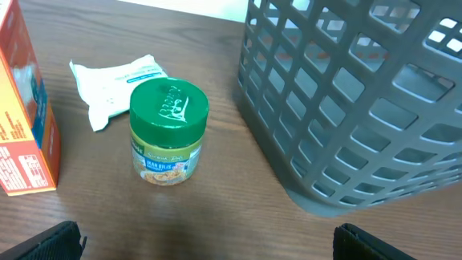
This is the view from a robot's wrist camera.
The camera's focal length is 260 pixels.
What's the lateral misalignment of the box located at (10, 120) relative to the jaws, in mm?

left: 130 mm

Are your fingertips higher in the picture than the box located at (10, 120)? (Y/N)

N

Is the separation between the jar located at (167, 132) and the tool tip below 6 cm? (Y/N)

N

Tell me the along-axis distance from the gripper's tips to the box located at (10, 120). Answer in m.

0.089 m

